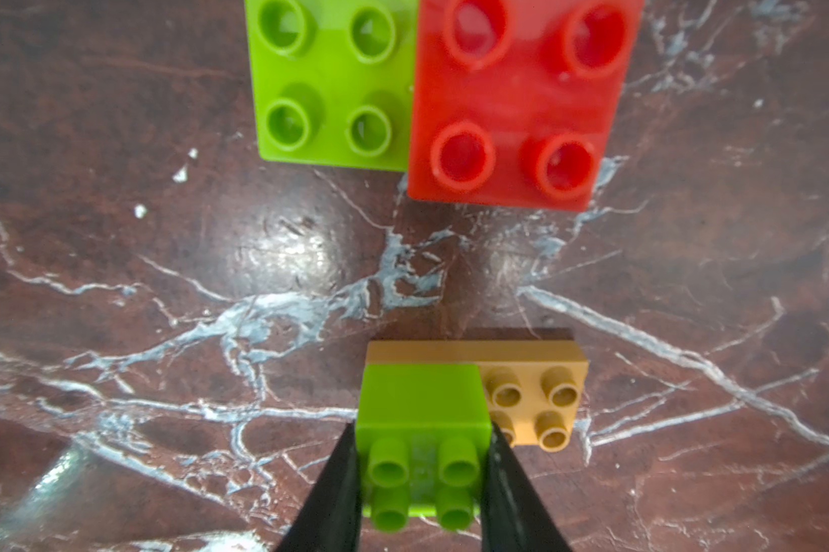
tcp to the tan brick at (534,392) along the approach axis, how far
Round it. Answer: around 1 cm
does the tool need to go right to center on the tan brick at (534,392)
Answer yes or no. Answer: yes
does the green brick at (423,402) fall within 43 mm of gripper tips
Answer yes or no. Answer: yes
